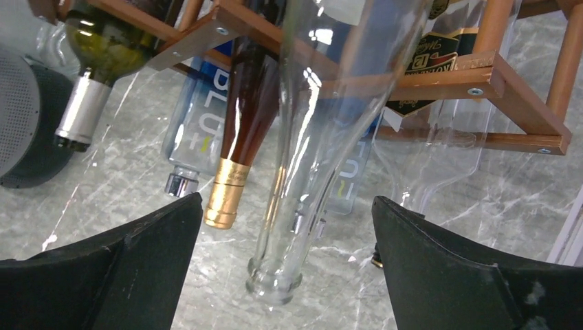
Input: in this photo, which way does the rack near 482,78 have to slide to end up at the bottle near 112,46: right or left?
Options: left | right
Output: left
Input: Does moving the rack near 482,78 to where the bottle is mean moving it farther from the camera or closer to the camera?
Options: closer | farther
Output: farther
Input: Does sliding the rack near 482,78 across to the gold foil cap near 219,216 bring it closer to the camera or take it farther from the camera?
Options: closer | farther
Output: farther
